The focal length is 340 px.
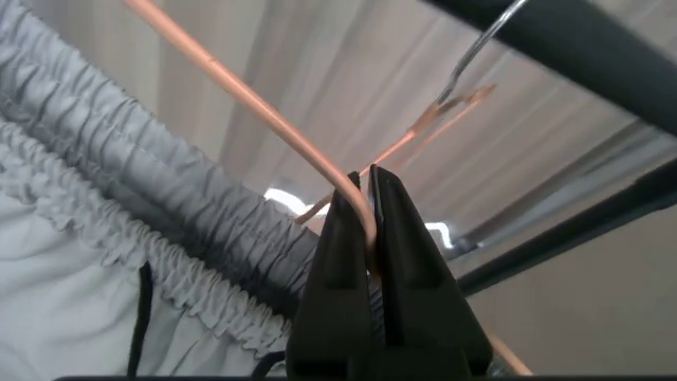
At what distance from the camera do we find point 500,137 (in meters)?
1.132

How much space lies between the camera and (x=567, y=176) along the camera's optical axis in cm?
119.2

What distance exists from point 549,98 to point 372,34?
0.617m

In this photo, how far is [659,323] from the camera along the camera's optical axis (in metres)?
0.854

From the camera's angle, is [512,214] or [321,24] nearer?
[321,24]

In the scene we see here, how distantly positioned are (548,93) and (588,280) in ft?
1.881

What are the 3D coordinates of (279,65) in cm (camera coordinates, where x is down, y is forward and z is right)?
(-29.9, 82.5, -12.9)

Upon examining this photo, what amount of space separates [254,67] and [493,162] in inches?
35.64

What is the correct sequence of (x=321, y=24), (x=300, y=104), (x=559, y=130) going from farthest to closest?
(x=559, y=130) > (x=300, y=104) > (x=321, y=24)

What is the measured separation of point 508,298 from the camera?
119.8cm

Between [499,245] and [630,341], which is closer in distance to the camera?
[630,341]

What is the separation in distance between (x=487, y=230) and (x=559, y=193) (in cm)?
30.7

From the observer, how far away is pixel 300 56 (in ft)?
2.661

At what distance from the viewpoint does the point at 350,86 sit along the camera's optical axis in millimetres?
897

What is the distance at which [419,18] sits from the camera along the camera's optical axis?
768 millimetres

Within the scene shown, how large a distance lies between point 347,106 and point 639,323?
0.971m

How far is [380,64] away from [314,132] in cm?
27.6

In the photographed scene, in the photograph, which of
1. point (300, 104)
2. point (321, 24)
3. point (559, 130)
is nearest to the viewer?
point (321, 24)

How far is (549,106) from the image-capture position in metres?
1.049

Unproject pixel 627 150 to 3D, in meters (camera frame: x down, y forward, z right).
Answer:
(-0.119, 1.044, 0.916)

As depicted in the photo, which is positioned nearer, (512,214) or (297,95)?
(297,95)

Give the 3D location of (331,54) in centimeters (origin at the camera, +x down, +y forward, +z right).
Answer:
(-32.2, 81.6, -0.5)

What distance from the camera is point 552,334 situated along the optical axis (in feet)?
3.464
